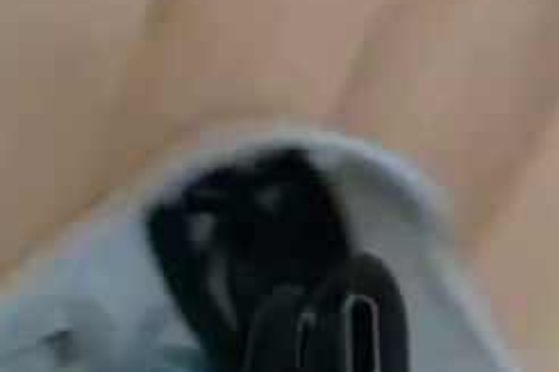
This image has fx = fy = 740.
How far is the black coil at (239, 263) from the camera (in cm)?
16.6
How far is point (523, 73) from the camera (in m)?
0.164
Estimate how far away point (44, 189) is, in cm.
16.5
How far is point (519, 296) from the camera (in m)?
0.183
